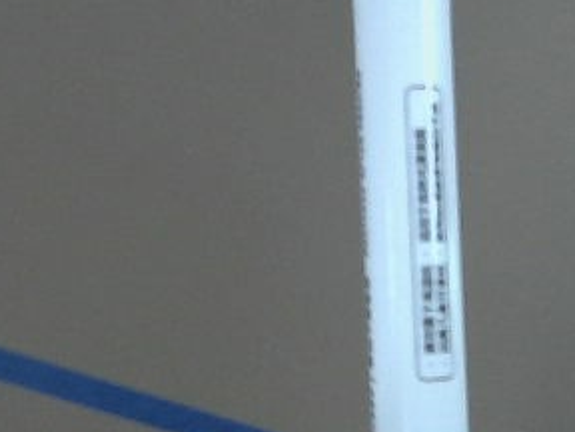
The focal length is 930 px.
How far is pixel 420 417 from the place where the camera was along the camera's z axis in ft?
0.430

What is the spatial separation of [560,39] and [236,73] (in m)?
0.112

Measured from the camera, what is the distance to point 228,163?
0.993 ft

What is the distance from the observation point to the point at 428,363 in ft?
0.430

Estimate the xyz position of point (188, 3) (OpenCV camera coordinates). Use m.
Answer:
(-0.031, -0.067, 0.300)

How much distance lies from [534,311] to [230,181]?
4.50 inches

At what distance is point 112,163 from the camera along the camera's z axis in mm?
298

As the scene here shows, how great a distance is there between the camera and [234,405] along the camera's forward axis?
0.305 m

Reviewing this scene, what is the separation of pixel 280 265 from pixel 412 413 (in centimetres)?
17.6

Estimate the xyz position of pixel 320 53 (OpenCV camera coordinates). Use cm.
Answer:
(1.1, -5.3, 30.5)

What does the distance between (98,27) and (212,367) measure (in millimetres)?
114

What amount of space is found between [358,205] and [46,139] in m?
0.101

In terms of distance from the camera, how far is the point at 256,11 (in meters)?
0.303

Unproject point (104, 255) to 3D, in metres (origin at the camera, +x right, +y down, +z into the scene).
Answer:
(-0.058, 0.012, 0.299)

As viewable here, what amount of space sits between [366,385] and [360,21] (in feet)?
0.640

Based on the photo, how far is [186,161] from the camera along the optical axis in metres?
0.301

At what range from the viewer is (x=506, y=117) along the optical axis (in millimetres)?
314

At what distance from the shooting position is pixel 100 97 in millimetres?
297
